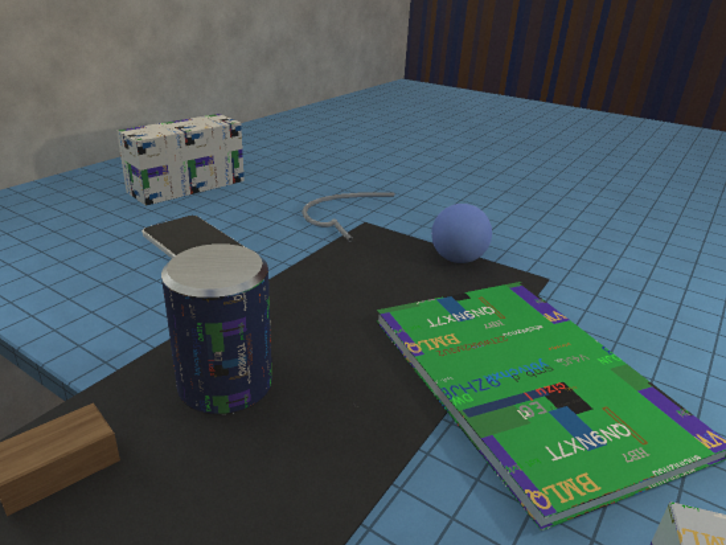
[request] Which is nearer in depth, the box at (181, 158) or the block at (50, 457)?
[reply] block
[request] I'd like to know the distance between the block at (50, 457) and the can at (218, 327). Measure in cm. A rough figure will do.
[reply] 13
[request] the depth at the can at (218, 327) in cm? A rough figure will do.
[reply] 39
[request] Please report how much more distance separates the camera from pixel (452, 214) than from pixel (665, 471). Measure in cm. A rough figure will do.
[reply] 24
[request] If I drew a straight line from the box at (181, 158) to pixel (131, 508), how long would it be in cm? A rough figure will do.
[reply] 53
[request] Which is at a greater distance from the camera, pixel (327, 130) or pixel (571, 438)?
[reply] pixel (327, 130)
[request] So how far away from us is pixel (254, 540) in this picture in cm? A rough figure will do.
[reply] 34
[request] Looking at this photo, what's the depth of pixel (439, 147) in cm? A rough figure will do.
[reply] 106
